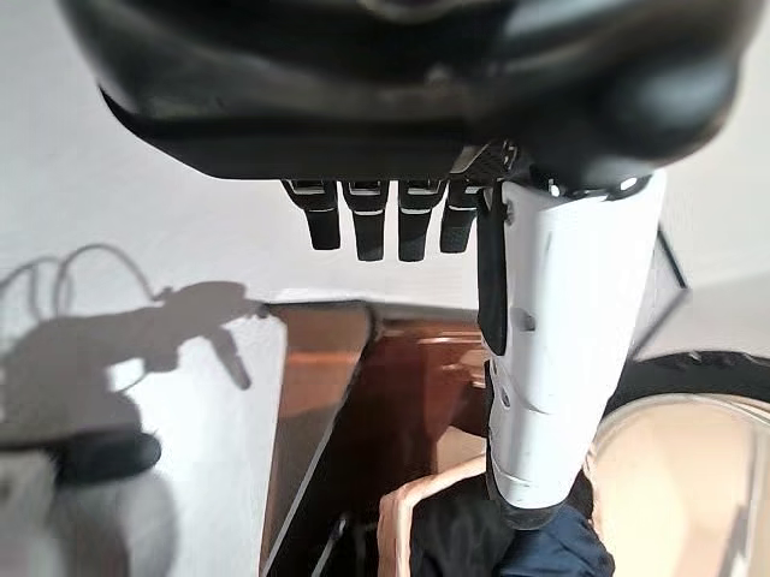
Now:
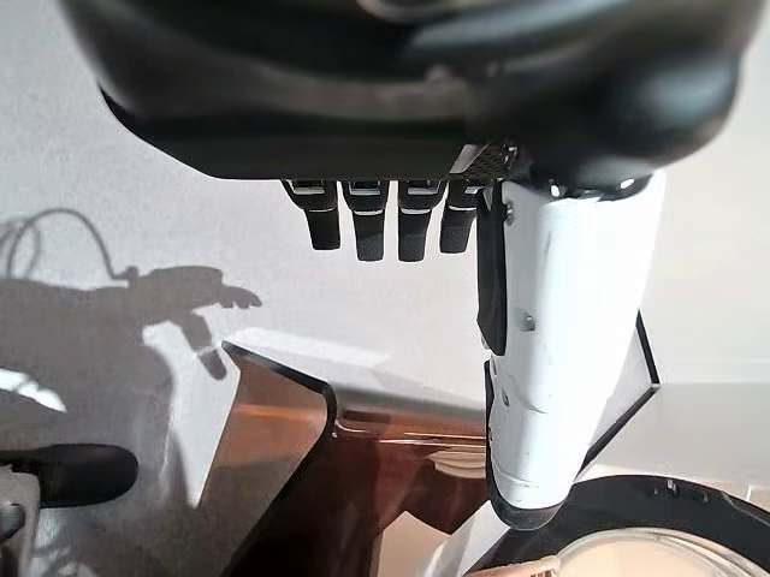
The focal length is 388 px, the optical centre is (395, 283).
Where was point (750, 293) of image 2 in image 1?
out of view
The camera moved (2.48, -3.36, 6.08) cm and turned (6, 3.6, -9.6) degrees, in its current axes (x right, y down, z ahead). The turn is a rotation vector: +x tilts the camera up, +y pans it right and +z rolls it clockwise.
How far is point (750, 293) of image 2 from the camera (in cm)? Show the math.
Match in image 1: out of view, so can't triangulate
Depth: about 113.7 cm
